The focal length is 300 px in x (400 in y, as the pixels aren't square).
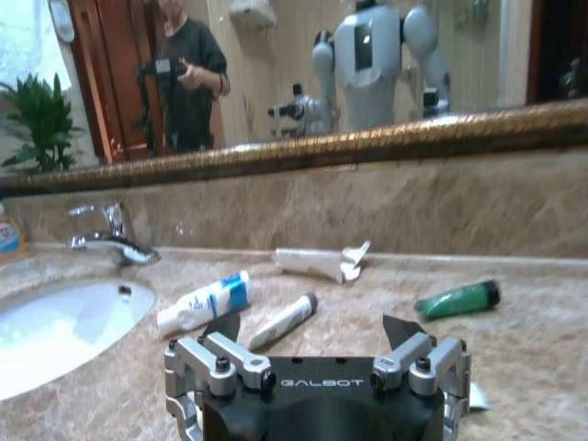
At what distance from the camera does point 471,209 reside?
0.489 meters

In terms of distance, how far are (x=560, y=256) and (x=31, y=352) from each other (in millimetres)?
830

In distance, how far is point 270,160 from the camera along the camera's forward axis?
603mm

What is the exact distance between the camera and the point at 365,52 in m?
1.189

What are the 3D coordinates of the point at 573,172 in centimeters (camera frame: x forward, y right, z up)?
(42.8, 40.2, 5.8)

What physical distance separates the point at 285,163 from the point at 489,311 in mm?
387

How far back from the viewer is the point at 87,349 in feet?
1.517

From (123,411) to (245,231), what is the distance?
375mm

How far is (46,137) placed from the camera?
3.870 ft

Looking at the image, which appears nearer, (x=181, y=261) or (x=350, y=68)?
(x=181, y=261)

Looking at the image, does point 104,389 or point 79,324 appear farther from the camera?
point 79,324

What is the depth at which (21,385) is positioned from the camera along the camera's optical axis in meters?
0.402

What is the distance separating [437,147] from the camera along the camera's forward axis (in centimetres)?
48.6

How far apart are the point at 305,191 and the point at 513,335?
0.373m

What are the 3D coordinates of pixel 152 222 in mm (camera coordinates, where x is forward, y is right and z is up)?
(777, -370, 7)

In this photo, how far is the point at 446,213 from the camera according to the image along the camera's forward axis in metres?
0.505

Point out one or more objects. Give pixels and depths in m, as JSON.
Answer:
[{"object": "white packet", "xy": [317, 263], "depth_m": 0.510}, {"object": "slim white tube", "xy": [283, 320], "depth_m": 0.402}, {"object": "chrome faucet", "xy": [107, 239], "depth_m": 0.672}]

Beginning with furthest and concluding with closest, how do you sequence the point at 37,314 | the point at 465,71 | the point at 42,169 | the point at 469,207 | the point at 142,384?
the point at 465,71
the point at 42,169
the point at 37,314
the point at 469,207
the point at 142,384
